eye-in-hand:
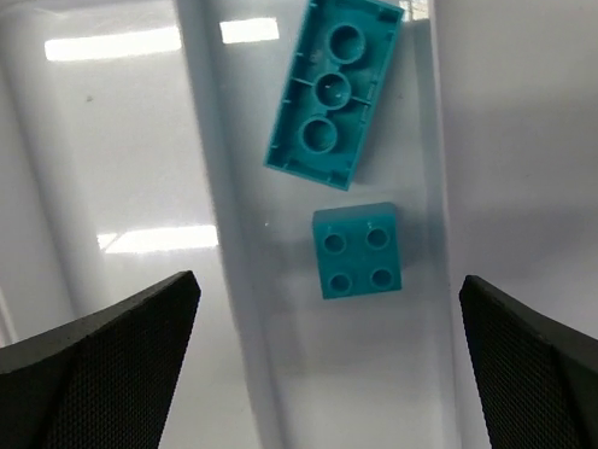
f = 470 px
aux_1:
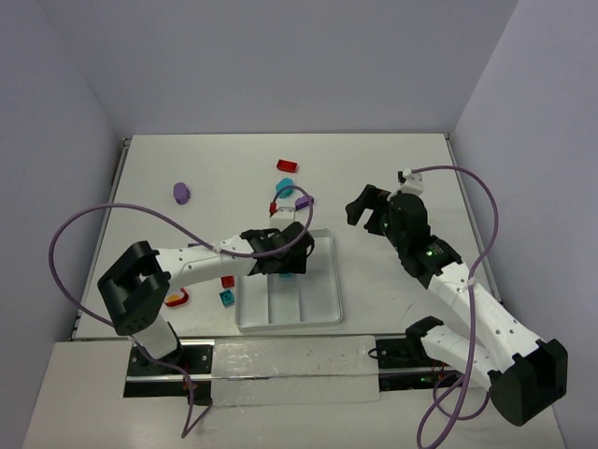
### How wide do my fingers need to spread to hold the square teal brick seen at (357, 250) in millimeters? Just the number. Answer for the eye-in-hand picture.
31

